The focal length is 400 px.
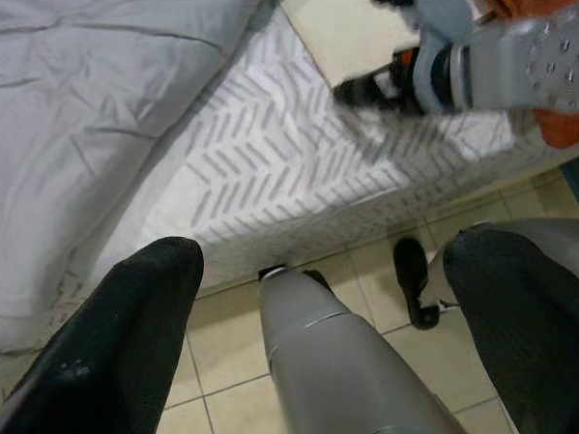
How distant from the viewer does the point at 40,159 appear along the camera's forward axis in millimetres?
322

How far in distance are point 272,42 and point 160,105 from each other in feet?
0.44

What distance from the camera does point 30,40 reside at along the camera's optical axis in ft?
1.13

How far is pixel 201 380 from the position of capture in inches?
30.81

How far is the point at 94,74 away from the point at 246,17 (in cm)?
16.7

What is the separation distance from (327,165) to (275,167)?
0.05 meters

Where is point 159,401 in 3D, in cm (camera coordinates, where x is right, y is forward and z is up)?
(-2.5, 7.6, -3.6)

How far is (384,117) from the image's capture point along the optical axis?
1.335 feet

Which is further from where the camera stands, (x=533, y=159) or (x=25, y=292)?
(x=533, y=159)

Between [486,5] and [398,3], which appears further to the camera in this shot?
[486,5]

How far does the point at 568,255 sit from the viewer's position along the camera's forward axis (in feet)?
1.09

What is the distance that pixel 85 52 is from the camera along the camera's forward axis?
0.33m

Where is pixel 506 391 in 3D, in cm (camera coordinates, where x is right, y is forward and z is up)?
(4.4, 7.7, -3.6)

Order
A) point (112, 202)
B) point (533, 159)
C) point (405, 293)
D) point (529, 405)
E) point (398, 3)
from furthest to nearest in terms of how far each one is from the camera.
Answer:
point (405, 293) > point (533, 159) > point (112, 202) > point (398, 3) > point (529, 405)

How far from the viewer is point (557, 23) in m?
0.21

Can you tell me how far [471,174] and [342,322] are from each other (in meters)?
0.29

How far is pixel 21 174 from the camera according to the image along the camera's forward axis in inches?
12.67

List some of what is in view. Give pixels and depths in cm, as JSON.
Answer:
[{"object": "tiled floor", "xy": [362, 286], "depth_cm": 82.4}]
